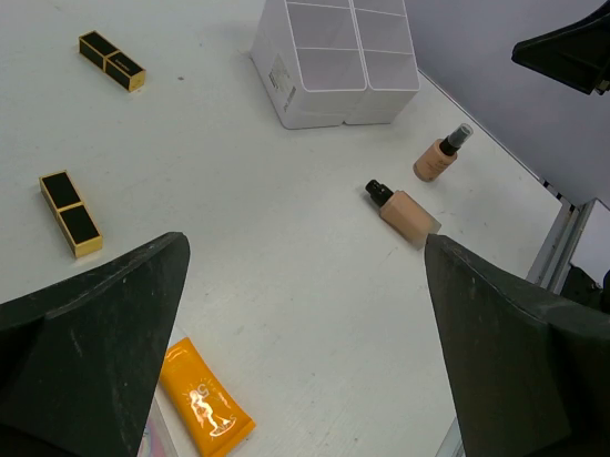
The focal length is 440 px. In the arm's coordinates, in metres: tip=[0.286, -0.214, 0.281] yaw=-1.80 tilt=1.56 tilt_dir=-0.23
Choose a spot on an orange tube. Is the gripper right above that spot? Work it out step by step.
Orange tube: at (215, 420)
Spot straight below the gripper: (187, 403)
Gap right in the image: about 0.024 m
Gap up in the image: about -0.010 m
Image right, in the arm's axes = (cos(yaw), sin(yaw)) = (cos(-1.80), sin(-1.80)) = (-0.227, -0.974)
Image up, in the arm's axes = (-sin(yaw), cos(yaw)) = (0.974, -0.227)
Move = gap right * image right + gap up * image up = 0.024 * (-0.227, -0.974) + (-0.010) * (0.974, -0.227) = (-0.015, -0.021) m
New position = tip + move = (0.286, -0.214) + (-0.015, -0.021) = (0.271, -0.235) m
Length of the move = sqrt((-0.015)^2 + (-0.021)^2) = 0.026 m
Lined up (within 0.02 m)? 0.026 >= 0.02, so no
